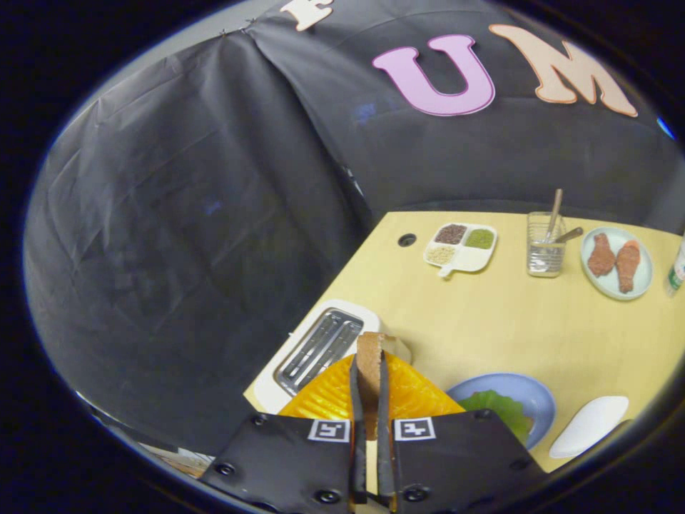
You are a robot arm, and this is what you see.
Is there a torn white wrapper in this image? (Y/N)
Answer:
N.
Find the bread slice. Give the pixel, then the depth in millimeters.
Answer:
[369, 363], 114 millimeters
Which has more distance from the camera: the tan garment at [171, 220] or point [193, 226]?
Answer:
Not found.
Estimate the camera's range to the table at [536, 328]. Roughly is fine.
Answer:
Roughly 274 millimeters.
